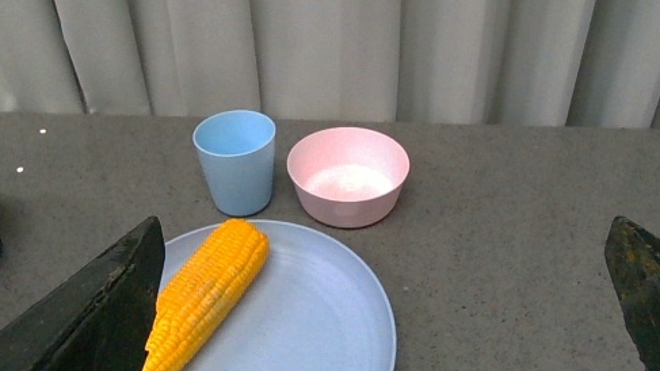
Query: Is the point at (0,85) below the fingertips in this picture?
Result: no
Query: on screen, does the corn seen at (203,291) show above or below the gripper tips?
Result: below
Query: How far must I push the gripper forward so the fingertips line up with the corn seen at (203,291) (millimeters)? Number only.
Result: 191
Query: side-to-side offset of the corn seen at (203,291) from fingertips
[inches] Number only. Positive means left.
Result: 3.9
